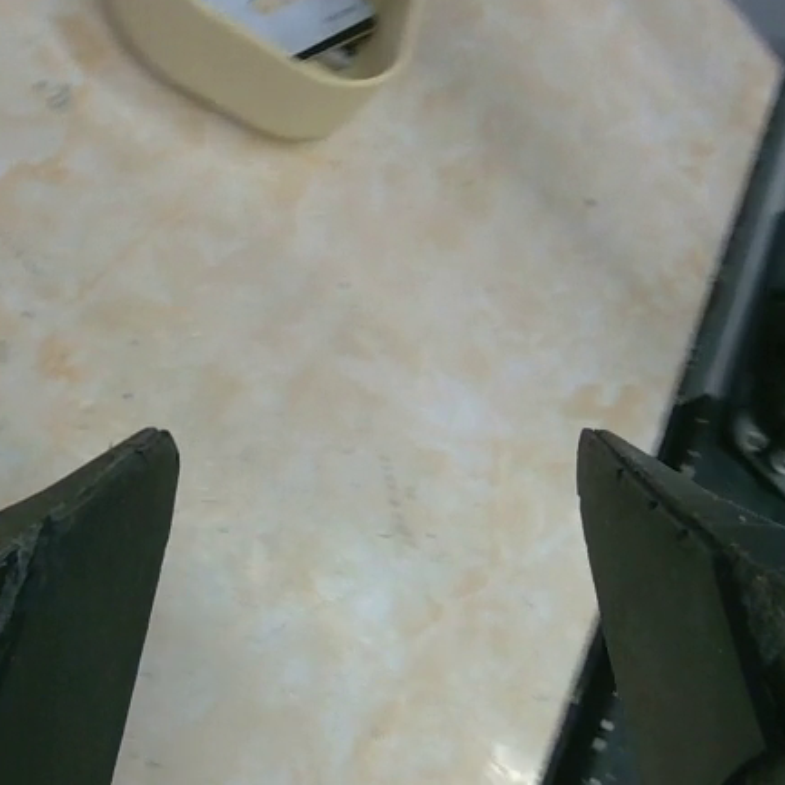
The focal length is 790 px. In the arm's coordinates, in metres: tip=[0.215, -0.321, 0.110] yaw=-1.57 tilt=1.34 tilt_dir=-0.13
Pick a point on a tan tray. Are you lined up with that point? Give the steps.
Tan tray: pixel (283, 95)
Spot straight below the gripper: (208, 541)
Gap right in the image ≈ 0.001 m
Gap up in the image ≈ 0.143 m
Image right, in the arm's axes = (cos(yaw), sin(yaw)) = (cos(-1.57), sin(-1.57)) = (0.001, -1.000)
Image up, in the arm's axes = (-sin(yaw), cos(yaw)) = (1.000, 0.001)
Move = gap right × image right + gap up × image up = 0.001 × (0.001, -1.000) + 0.143 × (1.000, 0.001) = (0.143, -0.001) m
New position = tip + move = (0.215, -0.321) + (0.143, -0.001) = (0.358, -0.322) m
Distance to move = √(0.143² + (-0.001)²) = 0.143 m
Lined up (within 0.02 m)? 0.143 ≥ 0.02, so no
